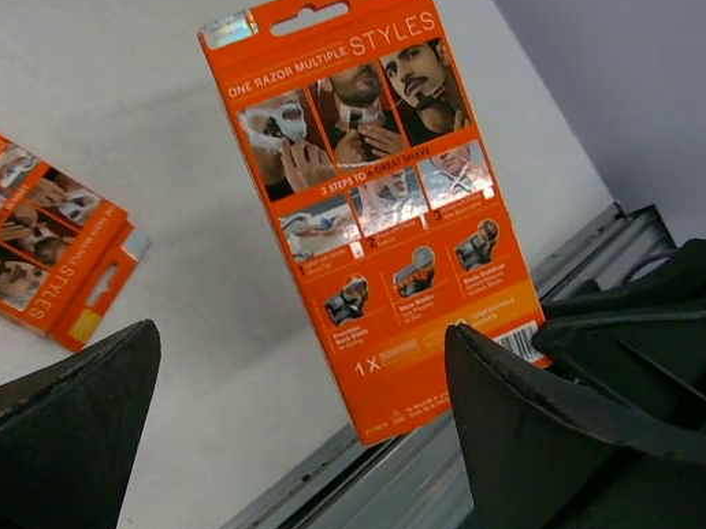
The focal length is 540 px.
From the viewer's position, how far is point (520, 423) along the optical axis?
3.83 inches

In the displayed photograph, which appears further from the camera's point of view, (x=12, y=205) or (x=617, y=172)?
(x=617, y=172)

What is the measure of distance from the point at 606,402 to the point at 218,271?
357mm

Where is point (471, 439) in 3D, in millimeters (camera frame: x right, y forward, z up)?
(27, 127, -41)

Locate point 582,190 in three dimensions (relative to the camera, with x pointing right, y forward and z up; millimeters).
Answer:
(303, 731, 98)

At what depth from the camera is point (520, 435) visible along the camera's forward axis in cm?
9.7

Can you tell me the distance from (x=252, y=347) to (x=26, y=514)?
337 mm

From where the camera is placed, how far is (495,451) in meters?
0.109

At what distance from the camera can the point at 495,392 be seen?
109 mm

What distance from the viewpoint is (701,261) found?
0.932ft

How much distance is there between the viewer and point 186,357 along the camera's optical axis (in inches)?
15.11

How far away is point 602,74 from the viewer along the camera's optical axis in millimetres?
771

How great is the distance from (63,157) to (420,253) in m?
0.289

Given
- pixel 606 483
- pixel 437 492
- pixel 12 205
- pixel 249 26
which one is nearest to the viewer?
pixel 606 483

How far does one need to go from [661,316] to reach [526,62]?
60.4 centimetres

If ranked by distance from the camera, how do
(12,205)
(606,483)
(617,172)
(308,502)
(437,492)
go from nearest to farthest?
(606,483)
(12,205)
(308,502)
(437,492)
(617,172)

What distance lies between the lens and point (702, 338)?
250 millimetres

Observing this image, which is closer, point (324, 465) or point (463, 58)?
point (324, 465)

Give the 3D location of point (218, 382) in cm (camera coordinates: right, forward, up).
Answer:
(-10.0, 39.1, -8.7)

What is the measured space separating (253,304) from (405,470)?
19.2 cm

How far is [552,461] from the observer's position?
0.084 meters

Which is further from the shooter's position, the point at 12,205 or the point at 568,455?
the point at 12,205
